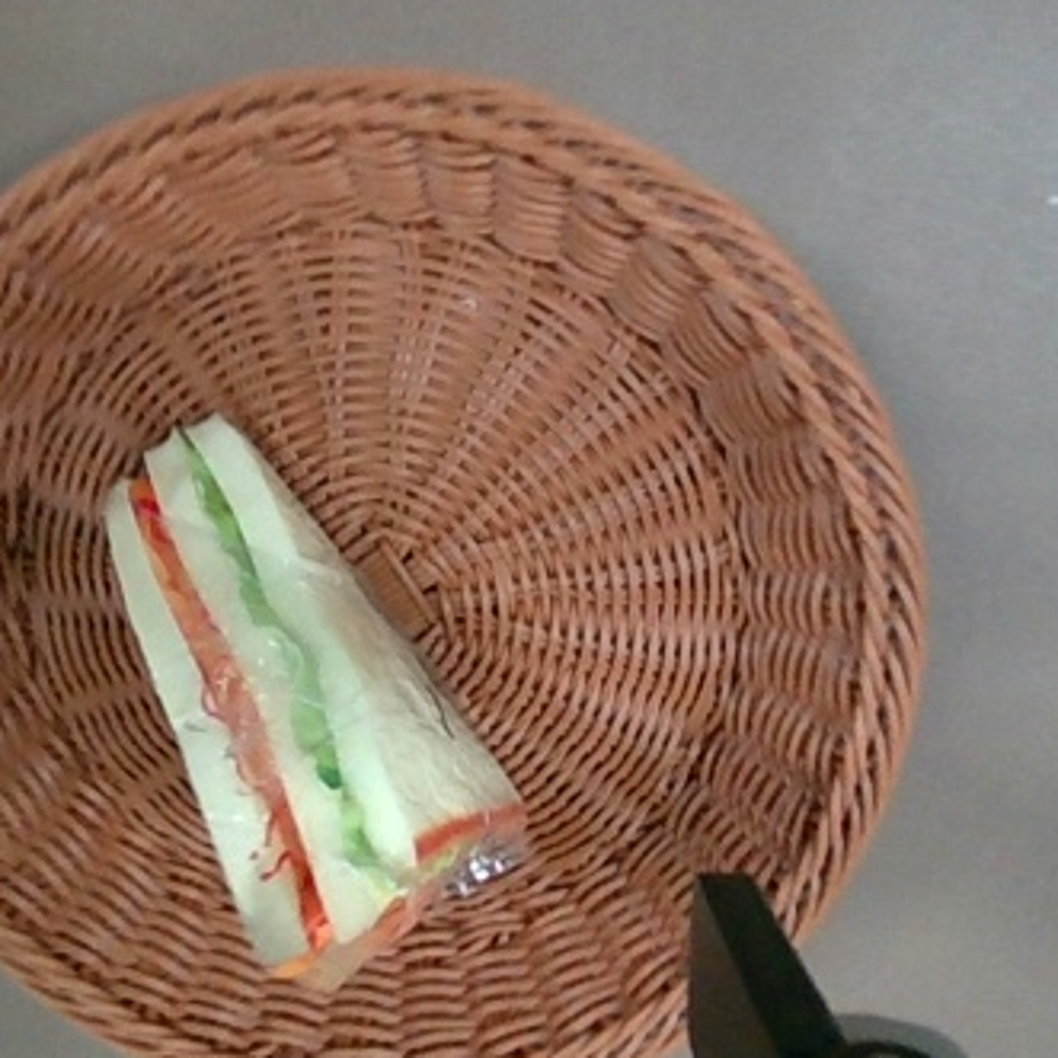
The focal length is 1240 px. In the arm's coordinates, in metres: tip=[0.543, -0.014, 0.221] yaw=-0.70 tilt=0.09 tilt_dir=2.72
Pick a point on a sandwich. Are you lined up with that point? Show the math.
Sandwich: pixel (308, 685)
Going straight down, the gripper lands at: (441, 541)
Error right in the image: about -0.026 m
Error up in the image: about -0.018 m
Image right, in the arm's axes = (cos(yaw), sin(yaw)) = (cos(-0.70), sin(-0.70)) = (0.765, -0.644)
Image up, in the arm's axes = (-sin(yaw), cos(yaw)) = (0.644, 0.765)
Move = error right * image right + error up * image up = -0.026 * (0.765, -0.644) + (-0.018) * (0.644, 0.765) = (-0.031, 0.003) m
Target = tip + move = (0.543, -0.014) + (-0.031, 0.003) = (0.512, -0.011) m
Length of the move = sqrt((-0.031)^2 + 0.003^2) = 0.031 m
Lined up (within 0.02 m)? 0.031 >= 0.02, so no
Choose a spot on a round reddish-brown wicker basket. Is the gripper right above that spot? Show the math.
Round reddish-brown wicker basket: pixel (676, 350)
Going straight down, the gripper lands at: (441, 541)
Error right in the image: about 0.065 m
Error up in the image: about 0.056 m
Image right, in the arm's axes = (cos(yaw), sin(yaw)) = (cos(-0.70), sin(-0.70)) = (0.765, -0.644)
Image up, in the arm's axes = (-sin(yaw), cos(yaw)) = (0.644, 0.765)
Move = error right * image right + error up * image up = 0.065 * (0.765, -0.644) + 0.056 * (0.644, 0.765) = (0.086, 0.001) m
Target = tip + move = (0.543, -0.014) + (0.086, 0.001) = (0.629, -0.013) m
Length of the move = sqrt(0.086^2 + 0.001^2) = 0.086 m
Lined up (within 0.02 m)? 0.086 >= 0.02, so no
